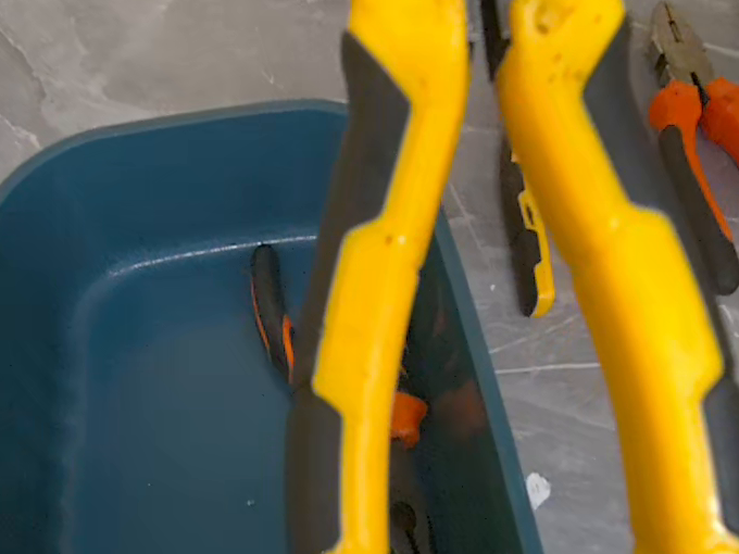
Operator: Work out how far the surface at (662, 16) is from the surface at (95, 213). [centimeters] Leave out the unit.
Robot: 29.1
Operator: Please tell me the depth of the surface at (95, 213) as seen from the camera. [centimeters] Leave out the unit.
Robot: 29.5
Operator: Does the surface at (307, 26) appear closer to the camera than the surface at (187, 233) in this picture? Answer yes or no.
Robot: No.
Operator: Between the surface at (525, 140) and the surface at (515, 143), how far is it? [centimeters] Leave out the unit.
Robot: 0.2
